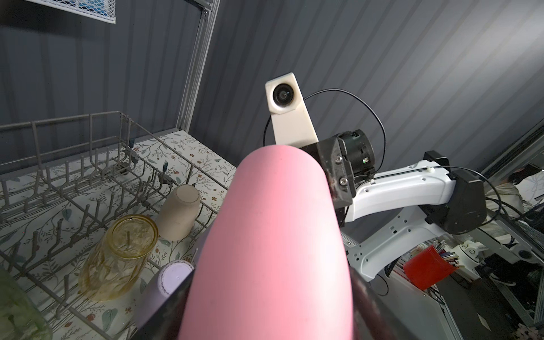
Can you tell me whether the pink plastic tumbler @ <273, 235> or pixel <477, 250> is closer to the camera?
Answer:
the pink plastic tumbler @ <273, 235>
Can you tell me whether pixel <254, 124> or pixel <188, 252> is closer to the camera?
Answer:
pixel <188, 252>
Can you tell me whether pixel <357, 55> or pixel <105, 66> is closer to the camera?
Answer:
pixel <105, 66>
